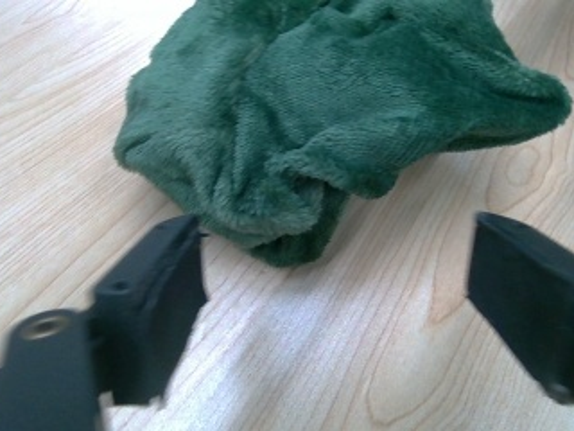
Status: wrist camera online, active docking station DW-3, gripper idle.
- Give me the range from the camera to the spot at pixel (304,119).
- 12.3 cm
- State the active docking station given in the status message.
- DW-3
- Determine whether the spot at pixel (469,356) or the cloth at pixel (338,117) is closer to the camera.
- the cloth at pixel (338,117)
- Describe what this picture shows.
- A crumpled, fuzzy green cloth lies on a light wood-grain surface, with two dark gripper jaws reaching in from the left and right edges.
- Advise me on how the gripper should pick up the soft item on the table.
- Pinch a raised fold of the fabric between the jaws and lift it slowly so it doesn't slip out.
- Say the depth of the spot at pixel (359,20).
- 13.3 cm
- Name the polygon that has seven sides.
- A polygon with seven sides is called a heptagon.
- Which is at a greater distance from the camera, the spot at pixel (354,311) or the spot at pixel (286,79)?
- the spot at pixel (354,311)
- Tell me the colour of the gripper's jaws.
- The gripper's jaws are black.
